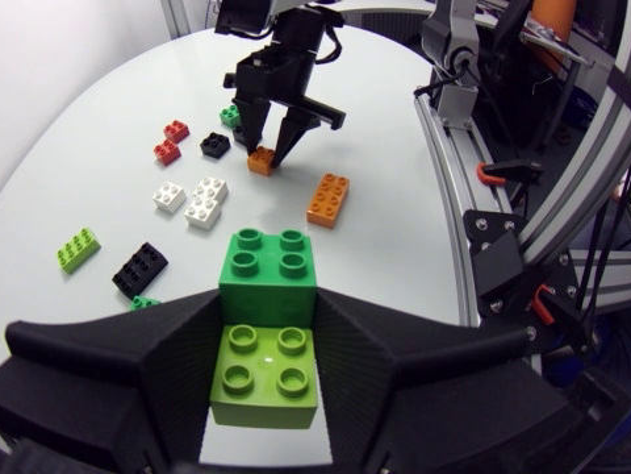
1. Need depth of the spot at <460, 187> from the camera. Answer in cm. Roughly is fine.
approximately 32 centimeters
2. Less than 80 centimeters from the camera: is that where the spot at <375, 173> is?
yep
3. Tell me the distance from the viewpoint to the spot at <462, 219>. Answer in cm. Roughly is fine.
approximately 30 centimeters
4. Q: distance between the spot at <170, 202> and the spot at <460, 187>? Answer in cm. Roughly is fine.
approximately 35 centimeters
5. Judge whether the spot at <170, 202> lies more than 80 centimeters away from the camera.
nope
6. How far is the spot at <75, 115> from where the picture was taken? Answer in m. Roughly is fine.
approximately 0.52 meters
